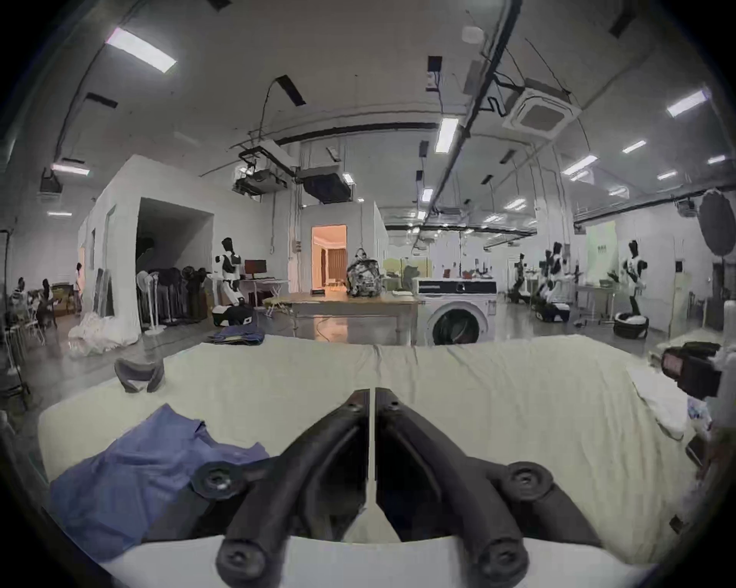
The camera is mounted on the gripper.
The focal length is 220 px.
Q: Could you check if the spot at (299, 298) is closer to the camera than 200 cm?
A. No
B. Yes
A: B
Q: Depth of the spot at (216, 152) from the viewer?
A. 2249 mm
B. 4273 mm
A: B
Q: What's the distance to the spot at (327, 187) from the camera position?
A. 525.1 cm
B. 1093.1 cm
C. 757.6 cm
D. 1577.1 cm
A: A
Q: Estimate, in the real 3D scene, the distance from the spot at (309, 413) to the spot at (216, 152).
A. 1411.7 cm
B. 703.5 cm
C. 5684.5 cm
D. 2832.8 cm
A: B
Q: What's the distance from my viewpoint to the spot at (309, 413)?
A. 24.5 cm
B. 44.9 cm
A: B
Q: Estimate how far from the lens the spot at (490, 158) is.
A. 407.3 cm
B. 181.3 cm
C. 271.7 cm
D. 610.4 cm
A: D
